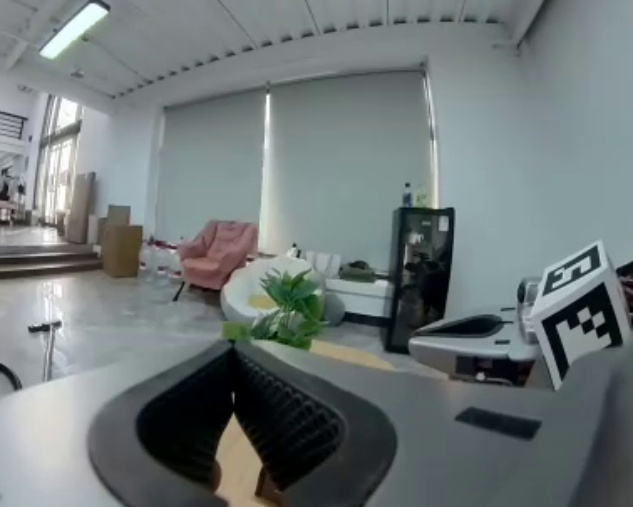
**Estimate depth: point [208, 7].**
1.544 meters

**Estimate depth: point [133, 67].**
2.157 meters

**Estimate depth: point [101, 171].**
2.994 meters

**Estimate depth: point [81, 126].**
2.987 meters

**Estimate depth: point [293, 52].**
2.262 meters

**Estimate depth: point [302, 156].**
2.659 meters

